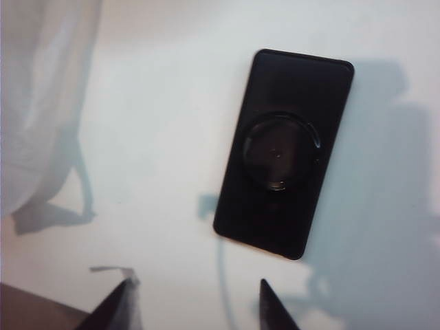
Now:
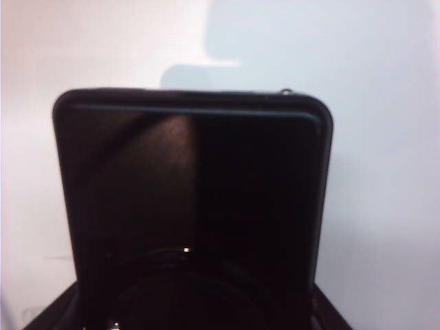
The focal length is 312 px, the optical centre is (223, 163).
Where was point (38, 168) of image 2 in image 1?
[122, 90]
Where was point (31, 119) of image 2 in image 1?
[122, 61]
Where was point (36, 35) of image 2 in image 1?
[133, 12]
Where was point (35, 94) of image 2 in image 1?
[127, 46]
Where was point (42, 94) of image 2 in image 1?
[132, 46]
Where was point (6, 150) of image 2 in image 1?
[103, 79]
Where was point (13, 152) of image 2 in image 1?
[108, 81]
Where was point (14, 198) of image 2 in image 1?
[103, 110]
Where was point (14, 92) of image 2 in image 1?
[115, 44]
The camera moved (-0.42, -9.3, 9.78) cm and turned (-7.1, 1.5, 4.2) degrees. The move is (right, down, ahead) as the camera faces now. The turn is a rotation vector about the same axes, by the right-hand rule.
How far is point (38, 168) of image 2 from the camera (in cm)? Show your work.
Match in image 1: (122, 90)
Lens distortion: small
With the camera's turn undone = (122, 90) rotated by (7.1, -1.5, -4.2) degrees = (102, 55)
Parallax in y = 55 - 168 = -113 px
Pixels from centre = 55 - 163 = -108 px
Depth = (focal length · move down - pixels from centre · move ahead) / parallax = (312 · (-9.3) - (-108) · 9.78) / (-113) = (-2901.6 - (-1056.24)) / (-113) = -1845.36 / (-113) = 16.3 cm
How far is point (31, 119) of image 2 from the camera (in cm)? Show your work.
Match in image 1: (122, 61)
Lens distortion: small
With the camera's turn undone = (122, 61) rotated by (7.1, -1.5, -4.2) degrees = (99, 24)
Parallax in y = 24 - 119 = -95 px
Pixels from centre = 24 - 163 = -139 px
Depth = (focal length · move down - pixels from centre · move ahead) / parallax = (312 · (-9.3) - (-139) · 9.78) / (-95) = (-2901.6 - (-1359.42)) / (-95) = -1542.18 / (-95) = 16.2 cm
